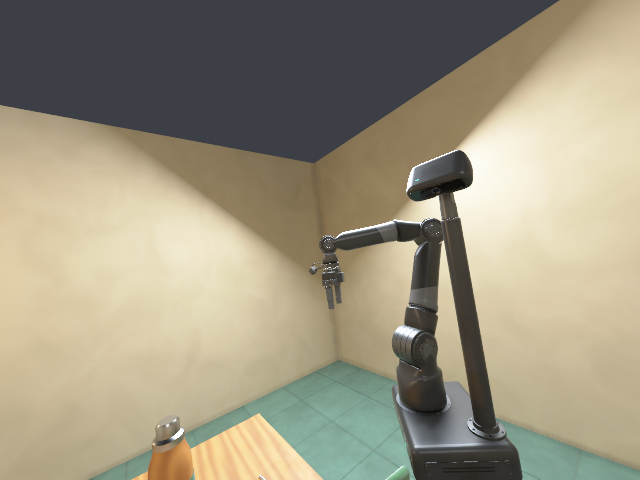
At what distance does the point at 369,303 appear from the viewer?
273.7 cm

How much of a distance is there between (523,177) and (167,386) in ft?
10.415

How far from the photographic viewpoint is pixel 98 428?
70.01 inches

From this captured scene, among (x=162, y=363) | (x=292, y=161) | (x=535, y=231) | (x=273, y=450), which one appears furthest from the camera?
(x=292, y=161)

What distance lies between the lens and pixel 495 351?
179.7 cm

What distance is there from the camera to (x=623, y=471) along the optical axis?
1.307 meters

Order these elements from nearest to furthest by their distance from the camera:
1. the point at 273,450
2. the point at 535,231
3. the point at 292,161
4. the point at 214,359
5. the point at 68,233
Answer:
the point at 273,450, the point at 535,231, the point at 68,233, the point at 214,359, the point at 292,161

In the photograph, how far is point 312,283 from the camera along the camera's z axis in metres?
3.115

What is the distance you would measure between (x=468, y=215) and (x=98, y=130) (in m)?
3.107

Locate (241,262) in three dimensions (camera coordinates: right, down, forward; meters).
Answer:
(-0.843, 0.242, 2.595)

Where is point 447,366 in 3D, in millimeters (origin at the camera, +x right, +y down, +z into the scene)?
(1097, 1089, 2080)

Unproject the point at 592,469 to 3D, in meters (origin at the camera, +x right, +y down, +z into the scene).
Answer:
(1.510, 1.271, 1.339)

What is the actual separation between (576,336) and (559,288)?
29.0 cm

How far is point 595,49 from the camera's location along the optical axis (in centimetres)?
135.2

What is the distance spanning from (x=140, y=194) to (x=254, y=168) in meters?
1.167

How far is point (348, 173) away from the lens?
2.900 meters

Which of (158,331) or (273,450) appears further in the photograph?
(158,331)

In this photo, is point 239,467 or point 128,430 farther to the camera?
point 128,430

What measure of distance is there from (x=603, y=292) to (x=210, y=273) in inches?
113.34

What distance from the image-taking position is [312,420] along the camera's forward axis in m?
2.047

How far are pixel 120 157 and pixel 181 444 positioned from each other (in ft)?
7.932

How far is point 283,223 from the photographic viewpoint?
9.776 feet

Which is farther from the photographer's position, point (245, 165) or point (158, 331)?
point (245, 165)
